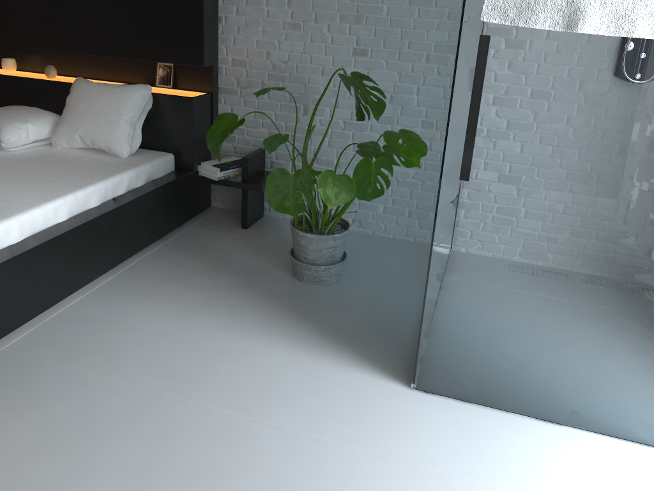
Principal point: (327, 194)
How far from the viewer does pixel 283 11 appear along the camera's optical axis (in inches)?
128

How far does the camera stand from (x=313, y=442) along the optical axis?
5.92 ft

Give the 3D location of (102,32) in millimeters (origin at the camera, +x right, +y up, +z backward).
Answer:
(-1365, 989, -3430)

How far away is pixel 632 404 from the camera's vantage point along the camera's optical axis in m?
1.85

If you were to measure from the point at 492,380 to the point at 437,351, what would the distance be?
21 cm

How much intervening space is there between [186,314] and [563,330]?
1533mm

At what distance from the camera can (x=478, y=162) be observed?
1770 millimetres

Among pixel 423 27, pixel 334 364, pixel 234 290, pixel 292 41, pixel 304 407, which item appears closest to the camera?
pixel 304 407

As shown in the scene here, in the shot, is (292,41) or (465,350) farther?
(292,41)

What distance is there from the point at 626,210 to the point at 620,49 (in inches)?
18.6

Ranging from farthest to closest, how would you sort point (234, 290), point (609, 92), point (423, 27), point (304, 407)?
point (423, 27)
point (234, 290)
point (304, 407)
point (609, 92)

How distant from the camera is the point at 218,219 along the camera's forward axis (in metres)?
3.56

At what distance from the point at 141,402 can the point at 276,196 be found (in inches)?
38.2

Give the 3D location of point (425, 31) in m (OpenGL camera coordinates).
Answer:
(0.53, 0.88, -3.05)

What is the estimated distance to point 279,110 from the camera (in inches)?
135

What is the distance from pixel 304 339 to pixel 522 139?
1216 millimetres

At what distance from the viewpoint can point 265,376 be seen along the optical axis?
2.10 m

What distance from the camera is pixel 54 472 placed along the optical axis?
5.35 feet

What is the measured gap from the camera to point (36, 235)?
2.36 meters

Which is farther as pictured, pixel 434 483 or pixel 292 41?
pixel 292 41

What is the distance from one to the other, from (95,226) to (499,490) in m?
1.97

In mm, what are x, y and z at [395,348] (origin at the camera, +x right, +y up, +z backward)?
(281, -634, -2331)
